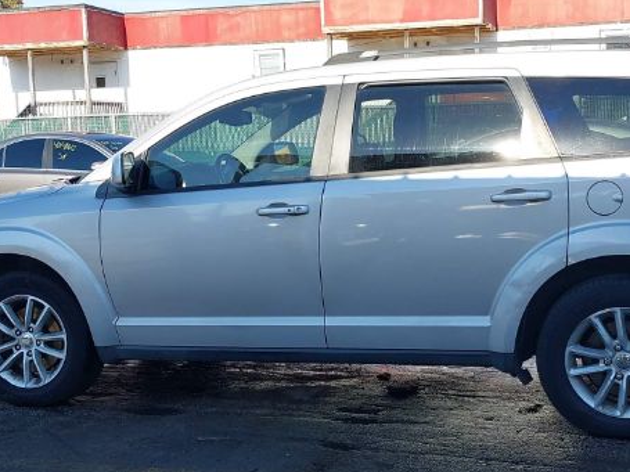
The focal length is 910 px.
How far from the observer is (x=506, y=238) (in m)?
4.44

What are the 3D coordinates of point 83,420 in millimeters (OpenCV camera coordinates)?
(-1328, 1063, 5322)

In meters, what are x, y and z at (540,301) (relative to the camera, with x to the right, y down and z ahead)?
(1.14, 0.33, 4.50)

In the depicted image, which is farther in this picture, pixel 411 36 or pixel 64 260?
pixel 411 36

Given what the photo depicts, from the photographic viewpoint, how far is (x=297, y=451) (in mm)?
4609

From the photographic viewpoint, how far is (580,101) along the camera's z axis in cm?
450

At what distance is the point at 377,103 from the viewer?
4.81 m

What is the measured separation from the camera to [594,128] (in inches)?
175

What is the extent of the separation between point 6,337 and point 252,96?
2.11 metres

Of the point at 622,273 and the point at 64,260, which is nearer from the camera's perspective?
the point at 622,273

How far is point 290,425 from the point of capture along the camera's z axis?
5021mm

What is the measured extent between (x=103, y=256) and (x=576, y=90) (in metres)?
2.73

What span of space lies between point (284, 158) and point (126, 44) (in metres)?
28.8

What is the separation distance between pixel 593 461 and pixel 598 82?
1881 mm

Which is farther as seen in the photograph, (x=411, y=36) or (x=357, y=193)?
(x=411, y=36)

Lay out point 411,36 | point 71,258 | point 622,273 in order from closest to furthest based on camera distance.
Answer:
point 622,273 < point 71,258 < point 411,36

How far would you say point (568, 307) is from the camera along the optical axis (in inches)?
174

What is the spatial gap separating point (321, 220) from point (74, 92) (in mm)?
30412

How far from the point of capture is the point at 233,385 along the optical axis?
231 inches

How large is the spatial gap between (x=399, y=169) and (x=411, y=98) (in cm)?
39

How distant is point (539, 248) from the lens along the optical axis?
4397mm

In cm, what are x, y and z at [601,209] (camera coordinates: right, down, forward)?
(139, -13, 431)

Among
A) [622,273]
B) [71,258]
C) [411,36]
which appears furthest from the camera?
[411,36]
